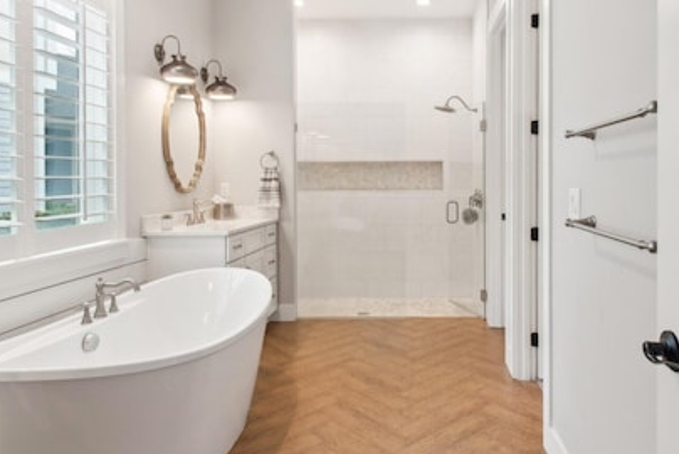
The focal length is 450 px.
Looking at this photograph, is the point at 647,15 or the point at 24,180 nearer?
the point at 647,15

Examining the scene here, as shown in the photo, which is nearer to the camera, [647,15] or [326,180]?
[647,15]

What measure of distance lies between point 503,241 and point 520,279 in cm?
65

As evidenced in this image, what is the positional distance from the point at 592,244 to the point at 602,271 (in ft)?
0.37

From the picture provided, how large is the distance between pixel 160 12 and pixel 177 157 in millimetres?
1019

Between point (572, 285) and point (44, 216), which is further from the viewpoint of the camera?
point (44, 216)

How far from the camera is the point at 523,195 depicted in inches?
102

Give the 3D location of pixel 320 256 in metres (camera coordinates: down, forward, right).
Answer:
(0.28, 4.71, -0.16)

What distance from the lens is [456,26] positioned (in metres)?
4.50

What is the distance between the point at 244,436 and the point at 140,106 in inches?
82.9

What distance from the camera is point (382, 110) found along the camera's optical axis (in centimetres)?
465

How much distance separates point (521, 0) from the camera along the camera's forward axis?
242 cm

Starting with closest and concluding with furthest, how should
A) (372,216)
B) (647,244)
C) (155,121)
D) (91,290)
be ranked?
1. (647,244)
2. (91,290)
3. (155,121)
4. (372,216)

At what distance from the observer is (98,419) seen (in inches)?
63.3

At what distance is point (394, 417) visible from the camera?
2442 millimetres

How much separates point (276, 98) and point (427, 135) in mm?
1601

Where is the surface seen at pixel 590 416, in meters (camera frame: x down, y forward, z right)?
(0.63, 1.48, 0.85)

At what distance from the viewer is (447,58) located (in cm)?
455

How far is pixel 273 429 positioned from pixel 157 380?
912 mm

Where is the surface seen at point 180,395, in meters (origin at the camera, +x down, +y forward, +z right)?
(0.58, 1.76, -0.54)

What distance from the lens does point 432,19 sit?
4.53 meters

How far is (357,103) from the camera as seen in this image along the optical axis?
4682 mm

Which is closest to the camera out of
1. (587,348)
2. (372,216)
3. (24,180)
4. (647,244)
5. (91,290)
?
(647,244)
